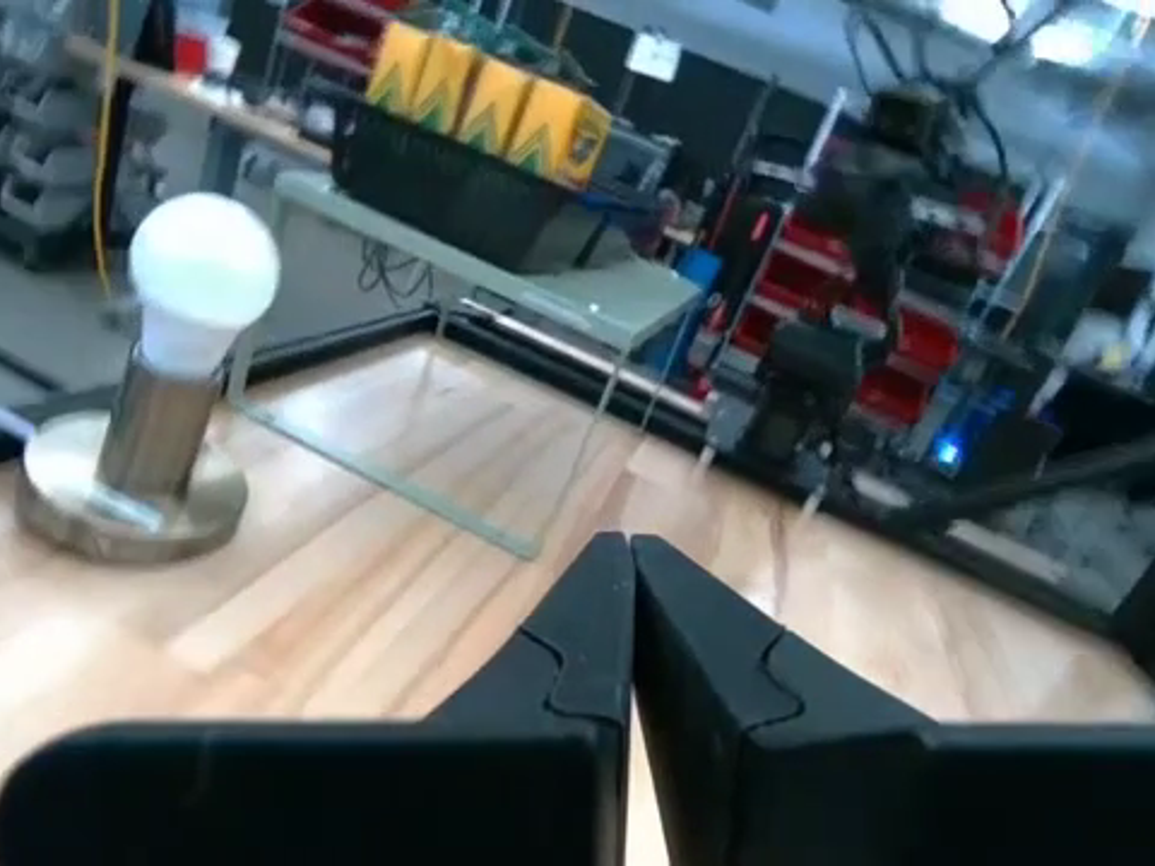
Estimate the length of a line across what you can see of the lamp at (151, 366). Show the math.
Physical span ≈ 15.4 cm
Endpoints: (123, 560), (176, 199)
Apparent span = sqrt((176 - 123)^2 + (560 - 199)^2) = 365 px
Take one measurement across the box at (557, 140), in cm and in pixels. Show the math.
Physical span ≈ 4.5 cm
Endpoints: (543, 177), (576, 94)
Apparent span = sqrt((576 - 543)^2 + (177 - 94)^2) = 89 px
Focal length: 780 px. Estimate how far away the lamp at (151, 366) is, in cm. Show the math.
Depth = focal length * physical span / apparent span = 780 * 15.4 / 365 = 32.9 cm
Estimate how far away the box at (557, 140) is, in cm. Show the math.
Depth = focal length * physical span / apparent span = 780 * 4.5 / 89 = 39.4 cm
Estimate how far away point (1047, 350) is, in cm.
353.5
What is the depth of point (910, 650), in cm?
54.8
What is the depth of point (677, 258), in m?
3.876
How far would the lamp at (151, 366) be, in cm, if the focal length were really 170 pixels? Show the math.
Depth = focal length * physical span / apparent span = 170 * 15.4 / 365 = 7.2 cm
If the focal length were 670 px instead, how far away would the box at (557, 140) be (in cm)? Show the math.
Depth = focal length * physical span / apparent span = 670 * 4.5 / 89 = 33.9 cm
